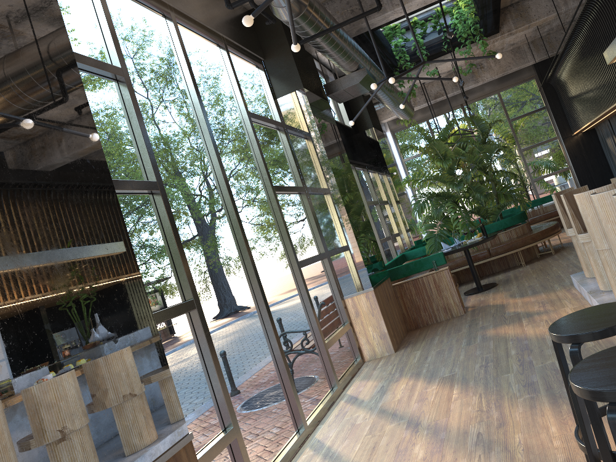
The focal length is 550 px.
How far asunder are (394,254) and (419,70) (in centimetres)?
509

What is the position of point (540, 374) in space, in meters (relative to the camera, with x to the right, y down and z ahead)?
(1.68, 1.04, 3.90)

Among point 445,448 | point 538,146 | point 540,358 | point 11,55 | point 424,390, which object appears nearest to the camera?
point 11,55

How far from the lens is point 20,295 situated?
2021mm

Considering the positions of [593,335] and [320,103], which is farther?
[320,103]

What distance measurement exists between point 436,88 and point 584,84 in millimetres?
3906

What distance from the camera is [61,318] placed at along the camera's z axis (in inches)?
84.8

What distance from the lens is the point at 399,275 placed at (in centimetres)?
725

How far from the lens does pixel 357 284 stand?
638cm

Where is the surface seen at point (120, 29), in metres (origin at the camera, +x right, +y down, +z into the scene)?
(-1.36, -1.46, 4.01)

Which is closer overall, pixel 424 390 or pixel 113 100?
pixel 113 100

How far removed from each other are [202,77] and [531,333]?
3.86m

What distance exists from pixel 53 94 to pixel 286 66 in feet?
14.2

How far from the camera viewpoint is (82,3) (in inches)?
145

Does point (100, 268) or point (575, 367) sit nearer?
point (575, 367)

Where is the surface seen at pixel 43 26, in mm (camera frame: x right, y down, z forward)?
(-1208, -937, 2557)

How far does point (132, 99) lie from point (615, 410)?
3337 millimetres

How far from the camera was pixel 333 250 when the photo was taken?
6.45 metres

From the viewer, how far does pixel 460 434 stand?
3.45 metres

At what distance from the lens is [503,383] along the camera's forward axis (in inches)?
158

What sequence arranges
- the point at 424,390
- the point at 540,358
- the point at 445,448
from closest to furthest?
the point at 445,448 < the point at 540,358 < the point at 424,390

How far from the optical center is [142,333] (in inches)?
99.7

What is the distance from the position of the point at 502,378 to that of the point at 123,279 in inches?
116
